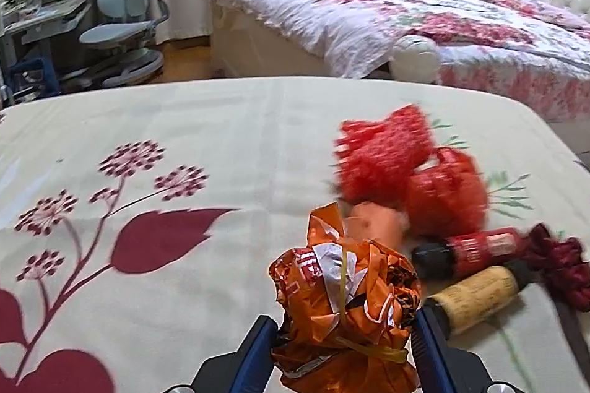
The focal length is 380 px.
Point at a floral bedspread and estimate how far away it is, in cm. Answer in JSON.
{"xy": [504, 43], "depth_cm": 78.6}
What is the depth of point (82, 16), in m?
1.505
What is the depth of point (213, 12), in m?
1.828
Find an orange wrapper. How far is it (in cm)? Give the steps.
Pixel: (350, 297)
Edges: (283, 308), (419, 301)
Apparent span = sqrt((419 - 283)**2 + (308 - 301)**2) = 136 px
Real span ~ 4.0 cm
Depth = focal length * real span / apparent span = 380 * 4.0 / 136 = 11.2 cm
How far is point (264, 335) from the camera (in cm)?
10.4
